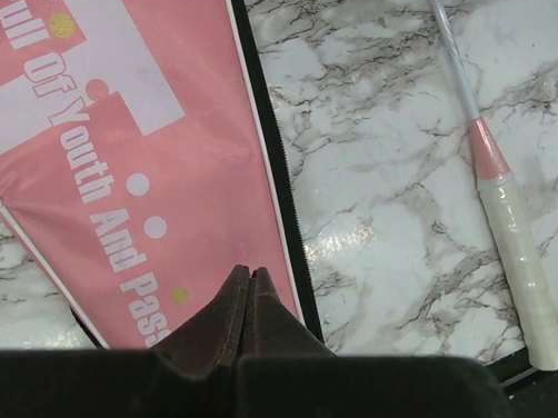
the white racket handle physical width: 2.6cm.
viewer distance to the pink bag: 22.2cm.
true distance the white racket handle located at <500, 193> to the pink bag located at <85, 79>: 28.1cm.
